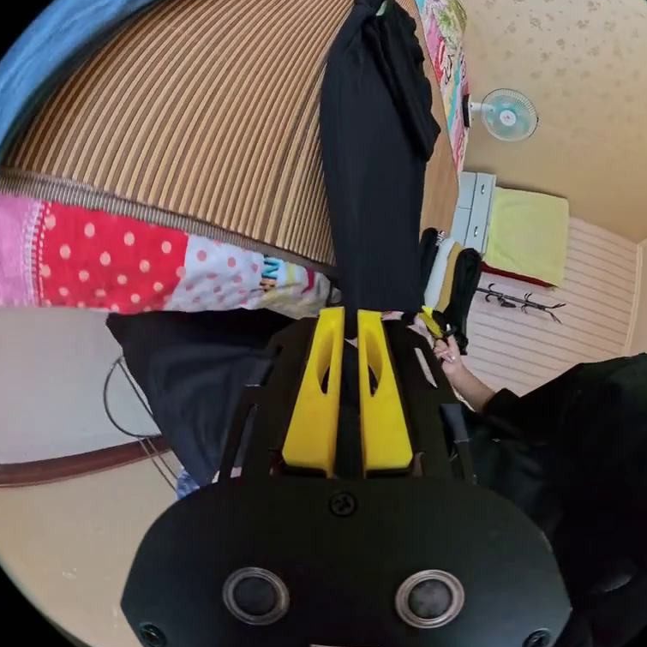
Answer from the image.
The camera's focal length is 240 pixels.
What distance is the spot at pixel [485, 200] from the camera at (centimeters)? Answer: That's 191.3 centimeters.
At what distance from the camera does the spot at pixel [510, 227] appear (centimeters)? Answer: It's about 193.3 centimeters away.
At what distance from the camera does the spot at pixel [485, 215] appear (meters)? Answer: Its depth is about 1.937 meters.
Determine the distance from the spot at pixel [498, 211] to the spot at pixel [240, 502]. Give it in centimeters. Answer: Estimated: 294.5 centimeters.
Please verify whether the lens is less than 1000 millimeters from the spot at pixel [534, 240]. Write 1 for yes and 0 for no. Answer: 0
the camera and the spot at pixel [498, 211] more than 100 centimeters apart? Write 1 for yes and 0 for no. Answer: 1
